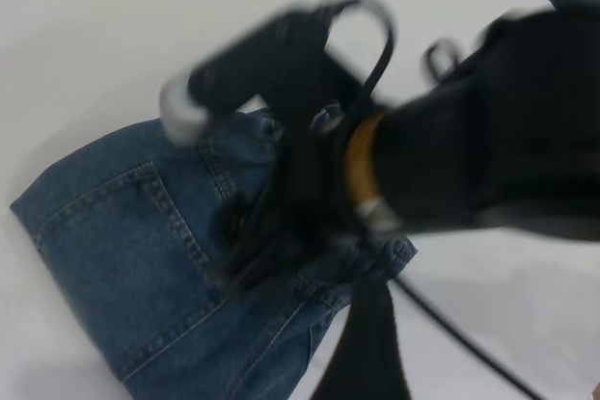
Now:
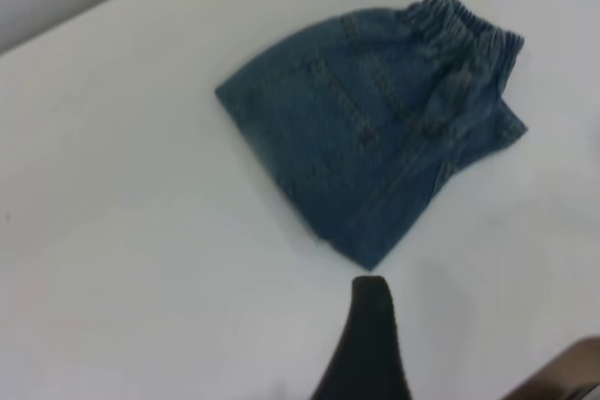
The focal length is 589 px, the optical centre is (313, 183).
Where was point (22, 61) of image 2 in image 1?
out of view
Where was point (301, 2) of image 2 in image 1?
[169, 38]
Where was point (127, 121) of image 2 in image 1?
out of view
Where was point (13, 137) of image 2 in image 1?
out of view
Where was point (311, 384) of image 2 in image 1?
out of view
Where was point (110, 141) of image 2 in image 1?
out of view
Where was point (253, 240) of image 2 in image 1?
[94, 392]
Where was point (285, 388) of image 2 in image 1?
out of view
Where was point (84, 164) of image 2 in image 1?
out of view
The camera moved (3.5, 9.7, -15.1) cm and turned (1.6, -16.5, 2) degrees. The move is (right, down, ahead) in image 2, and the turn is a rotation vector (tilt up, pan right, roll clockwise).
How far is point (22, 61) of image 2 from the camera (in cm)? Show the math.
Same point in image 1: out of view, so can't triangulate
Depth by eye ≈ 61.8 cm
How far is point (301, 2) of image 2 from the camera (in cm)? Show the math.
Same point in image 1: (169, 38)
Lens distortion: small
Corrected for the turn = (169, 38) rotated by (-1.6, 16.5, -2) degrees = (337, 61)
Disparity in y = 61 − 2 = 59 px
Pixels from centre = 61 − 183 = -122 px
Depth = (focal length × move down − pixels from centre × move ahead) / disparity = (589 × 9.7 − (-122) × (-15.1)) / 59 = (5713.3 − 1842.2) / 59 = 3871.1 / 59 = 65.6 cm
